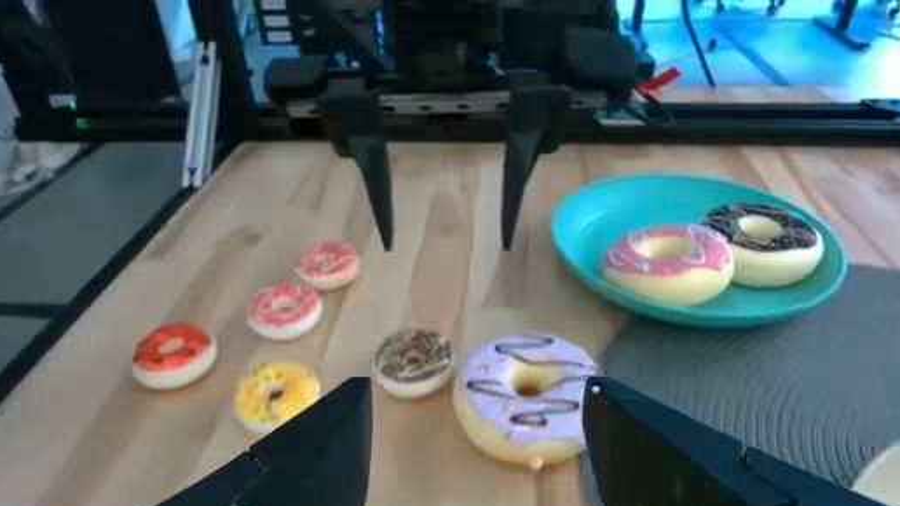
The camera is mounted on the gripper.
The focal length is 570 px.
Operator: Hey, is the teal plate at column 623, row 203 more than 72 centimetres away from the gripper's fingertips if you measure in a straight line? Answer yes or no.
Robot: No.
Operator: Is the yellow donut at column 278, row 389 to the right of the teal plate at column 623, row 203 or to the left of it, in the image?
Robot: Left.
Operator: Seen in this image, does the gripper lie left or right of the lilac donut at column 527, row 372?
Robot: Left.
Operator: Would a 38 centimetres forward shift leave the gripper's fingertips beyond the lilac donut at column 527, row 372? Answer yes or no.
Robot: Yes.
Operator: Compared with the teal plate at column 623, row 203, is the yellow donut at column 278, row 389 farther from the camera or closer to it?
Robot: Closer.
